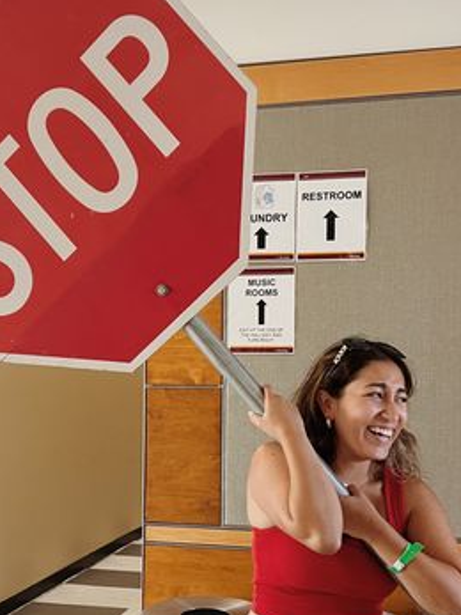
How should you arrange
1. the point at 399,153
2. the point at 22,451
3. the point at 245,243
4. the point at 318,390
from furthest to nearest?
the point at 22,451 > the point at 399,153 > the point at 318,390 > the point at 245,243

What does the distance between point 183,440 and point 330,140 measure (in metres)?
1.15

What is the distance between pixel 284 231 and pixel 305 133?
13.4 inches

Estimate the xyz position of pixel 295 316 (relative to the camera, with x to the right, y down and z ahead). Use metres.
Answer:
(0.22, 0.03, 2.97)

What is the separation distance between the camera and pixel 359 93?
2.99 meters

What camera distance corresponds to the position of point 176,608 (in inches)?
104

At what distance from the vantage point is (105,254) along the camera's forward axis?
2.97 feet

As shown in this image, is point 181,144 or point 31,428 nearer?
point 181,144

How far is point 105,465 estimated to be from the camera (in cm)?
712

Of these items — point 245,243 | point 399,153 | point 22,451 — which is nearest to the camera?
point 245,243

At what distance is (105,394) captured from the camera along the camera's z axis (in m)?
7.15

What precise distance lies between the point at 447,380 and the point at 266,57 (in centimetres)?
128

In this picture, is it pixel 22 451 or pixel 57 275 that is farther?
pixel 22 451

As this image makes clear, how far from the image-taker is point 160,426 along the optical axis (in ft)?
10.1

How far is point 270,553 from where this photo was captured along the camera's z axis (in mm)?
1556

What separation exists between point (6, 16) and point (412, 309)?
214cm

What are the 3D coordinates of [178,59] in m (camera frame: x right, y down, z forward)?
(-0.05, -0.25, 0.92)

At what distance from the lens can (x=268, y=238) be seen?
301cm

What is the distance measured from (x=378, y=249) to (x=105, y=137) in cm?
210

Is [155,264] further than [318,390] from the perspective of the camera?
No

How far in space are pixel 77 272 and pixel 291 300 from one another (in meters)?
2.10

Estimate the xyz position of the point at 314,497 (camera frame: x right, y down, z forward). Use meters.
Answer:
(0.13, 0.29, 1.33)

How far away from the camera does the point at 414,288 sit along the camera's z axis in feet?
9.49
